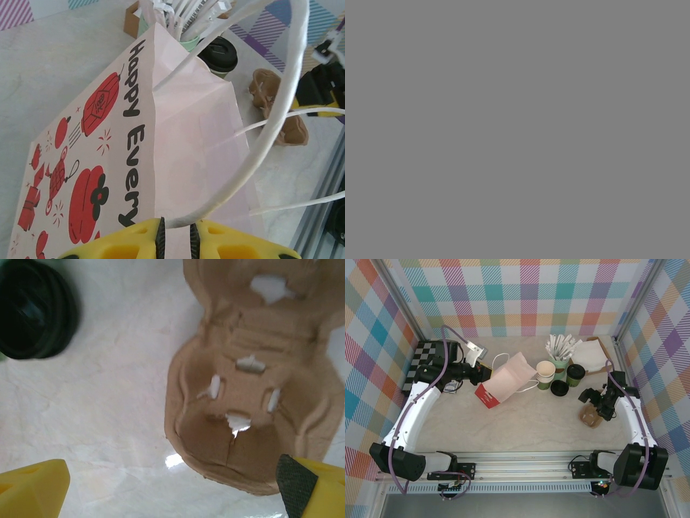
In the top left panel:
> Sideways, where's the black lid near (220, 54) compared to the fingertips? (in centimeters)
Just about 8.4 cm right.
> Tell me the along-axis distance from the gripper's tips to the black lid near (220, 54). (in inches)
16.0 in more.
